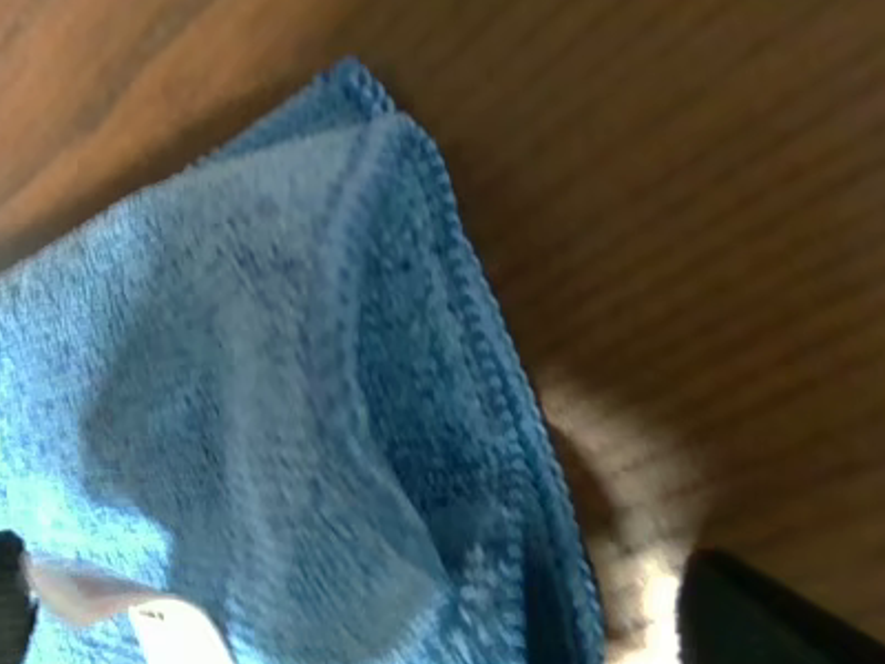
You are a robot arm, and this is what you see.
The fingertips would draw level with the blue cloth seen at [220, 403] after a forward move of 1.6 centimetres.
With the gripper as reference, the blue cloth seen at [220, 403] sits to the left.
